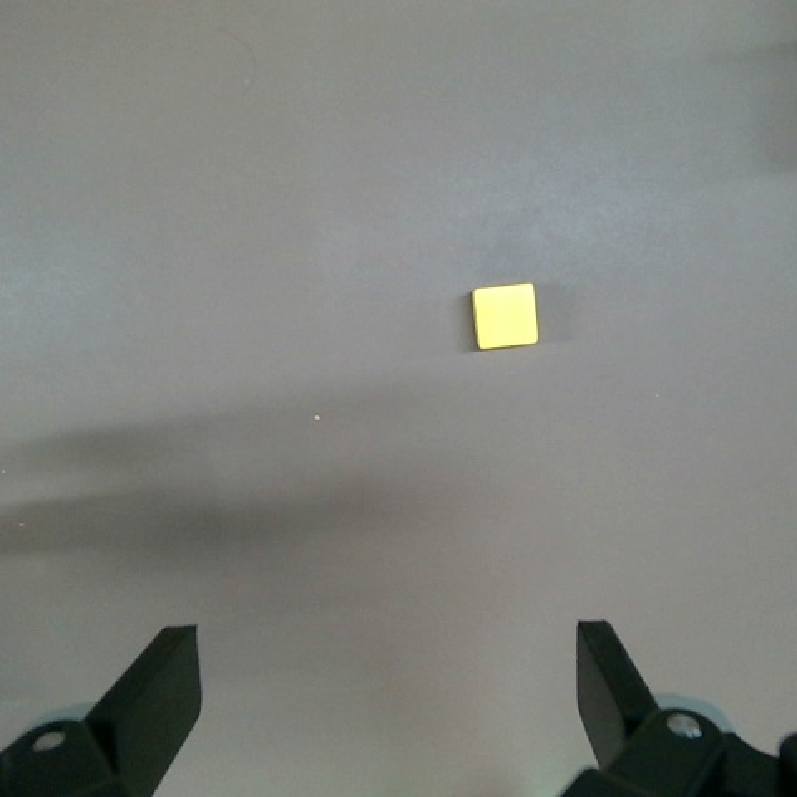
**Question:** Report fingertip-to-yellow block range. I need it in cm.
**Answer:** Approximately 39.5cm.

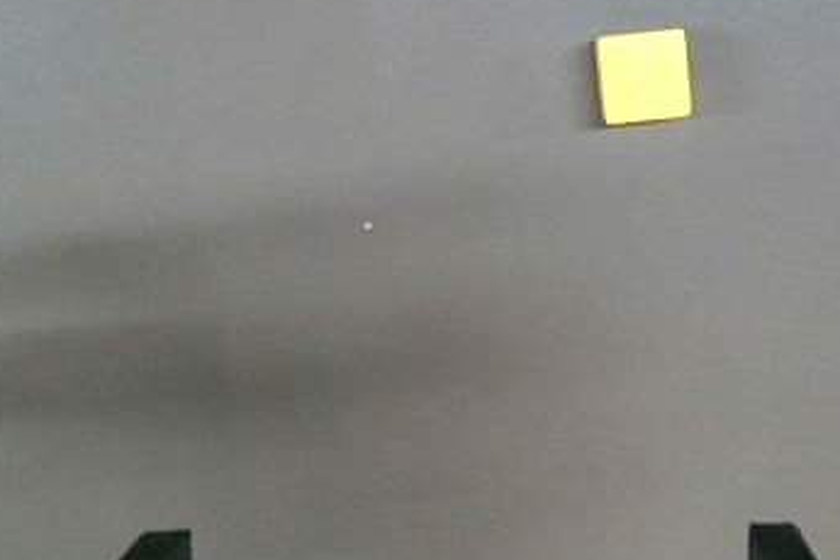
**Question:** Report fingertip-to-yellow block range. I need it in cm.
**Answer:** Approximately 39.6cm.

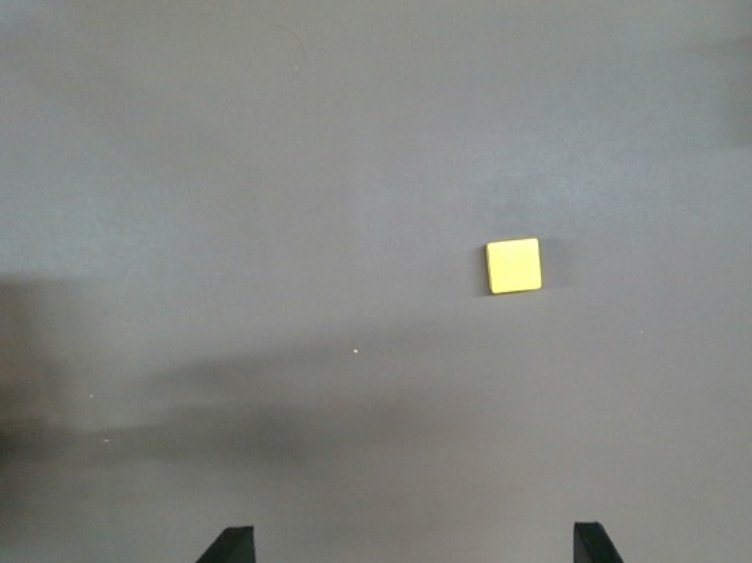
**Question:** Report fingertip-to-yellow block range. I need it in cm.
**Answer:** Approximately 39.5cm.

